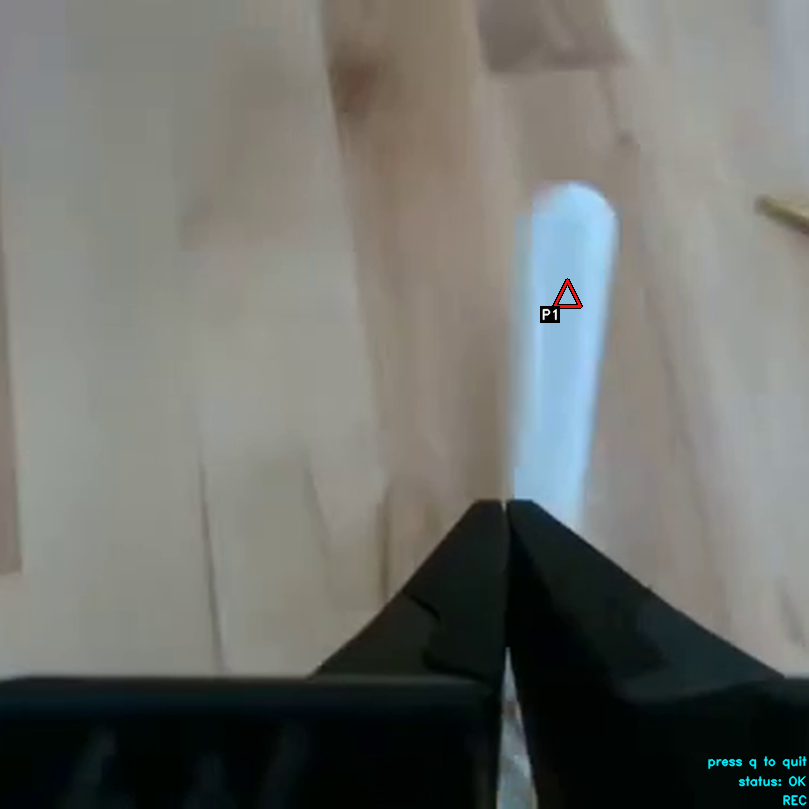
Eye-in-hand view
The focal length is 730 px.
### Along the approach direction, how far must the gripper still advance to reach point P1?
0.096 m

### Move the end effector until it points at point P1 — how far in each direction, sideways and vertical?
0.024 m to the right, 0.016 m up

